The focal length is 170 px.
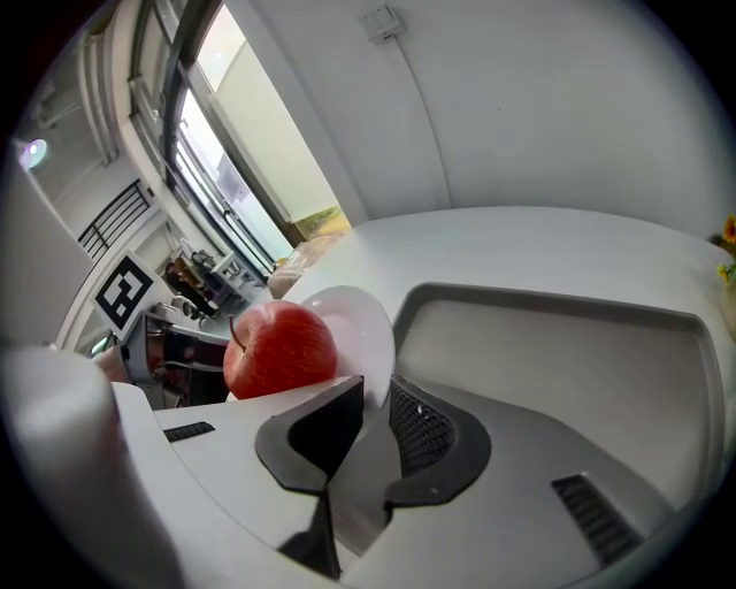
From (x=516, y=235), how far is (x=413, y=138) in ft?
1.126

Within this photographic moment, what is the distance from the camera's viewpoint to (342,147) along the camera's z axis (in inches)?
17.05

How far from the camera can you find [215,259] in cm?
225.2

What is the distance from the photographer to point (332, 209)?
1.081m

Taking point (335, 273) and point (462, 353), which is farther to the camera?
point (335, 273)

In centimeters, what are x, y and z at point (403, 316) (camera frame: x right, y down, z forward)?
(3.3, 2.8, 18.8)

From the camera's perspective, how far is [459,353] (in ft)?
0.490

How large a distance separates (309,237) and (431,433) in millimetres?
1537

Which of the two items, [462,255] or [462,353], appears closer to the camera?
[462,353]

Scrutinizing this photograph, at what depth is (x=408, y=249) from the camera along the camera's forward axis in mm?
336

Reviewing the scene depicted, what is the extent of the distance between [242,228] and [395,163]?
188.3cm

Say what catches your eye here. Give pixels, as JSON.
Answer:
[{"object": "tray", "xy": [562, 344]}, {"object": "apple", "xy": [281, 350]}, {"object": "plate", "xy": [352, 320]}]

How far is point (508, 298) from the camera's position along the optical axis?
153 millimetres

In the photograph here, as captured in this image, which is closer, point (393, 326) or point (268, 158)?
point (393, 326)

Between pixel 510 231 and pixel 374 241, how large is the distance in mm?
296

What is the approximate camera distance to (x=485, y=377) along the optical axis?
124 millimetres

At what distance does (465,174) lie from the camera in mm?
365

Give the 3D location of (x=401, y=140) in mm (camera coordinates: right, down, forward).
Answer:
(76, -391, 365)
